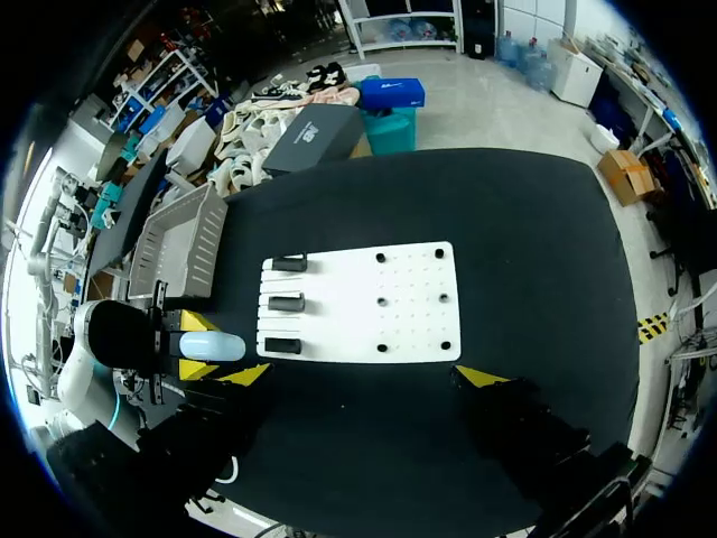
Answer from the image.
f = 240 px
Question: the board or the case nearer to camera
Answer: the case

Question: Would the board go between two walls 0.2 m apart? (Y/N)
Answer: Y

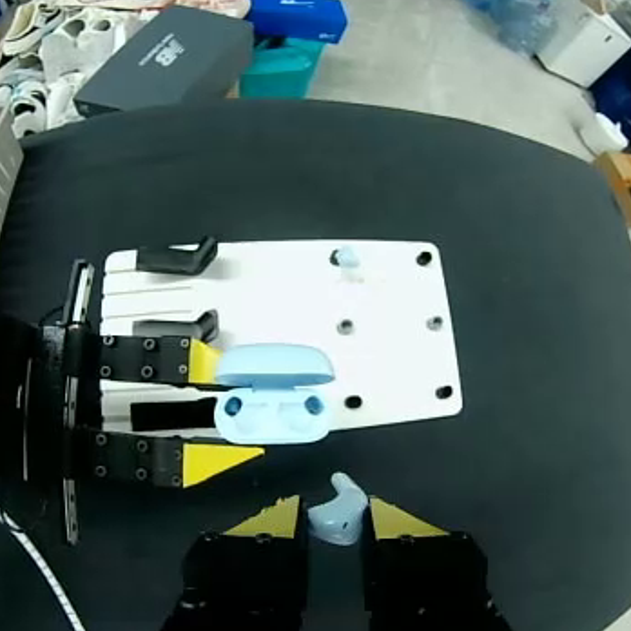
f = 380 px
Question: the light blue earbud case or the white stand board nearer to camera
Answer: the light blue earbud case

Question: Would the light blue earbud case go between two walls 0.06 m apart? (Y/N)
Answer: Y

